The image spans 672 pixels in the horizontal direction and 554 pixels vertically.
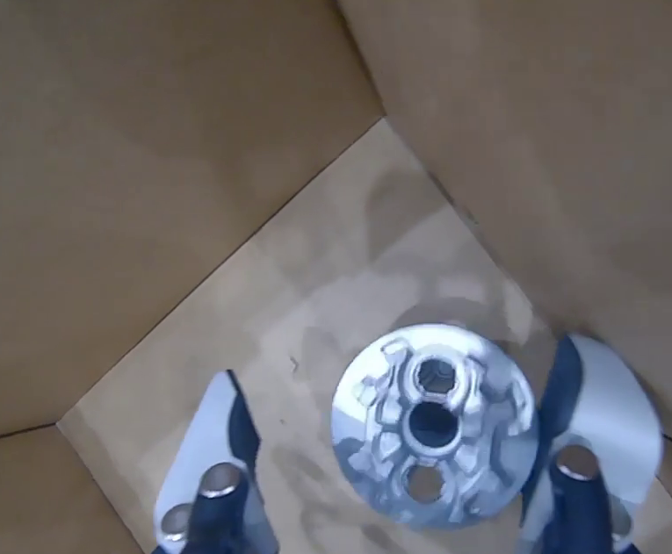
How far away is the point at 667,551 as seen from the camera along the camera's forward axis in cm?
12.9

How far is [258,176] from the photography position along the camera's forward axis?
16.9cm

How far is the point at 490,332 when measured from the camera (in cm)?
16.1

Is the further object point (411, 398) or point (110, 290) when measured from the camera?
point (110, 290)

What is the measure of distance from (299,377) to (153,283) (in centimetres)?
7.0

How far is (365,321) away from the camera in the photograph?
17.9 cm

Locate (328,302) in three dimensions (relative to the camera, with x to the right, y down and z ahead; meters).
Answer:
(-0.003, 0.013, 0.185)

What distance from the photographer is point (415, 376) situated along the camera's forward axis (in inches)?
4.64

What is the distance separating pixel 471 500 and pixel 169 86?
0.445ft

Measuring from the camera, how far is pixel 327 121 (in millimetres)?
166

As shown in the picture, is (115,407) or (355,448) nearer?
(355,448)

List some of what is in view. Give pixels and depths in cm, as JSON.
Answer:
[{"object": "cardboard box", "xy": [80, 140], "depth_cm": 11.5}]

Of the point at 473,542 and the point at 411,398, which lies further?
the point at 473,542

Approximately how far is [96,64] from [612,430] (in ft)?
0.440

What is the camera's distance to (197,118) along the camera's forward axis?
13.1 cm

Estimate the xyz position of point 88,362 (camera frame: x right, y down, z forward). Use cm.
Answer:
(-10.9, 3.9, 20.3)

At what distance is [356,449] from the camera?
0.393 ft

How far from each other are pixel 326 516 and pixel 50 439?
0.148 m
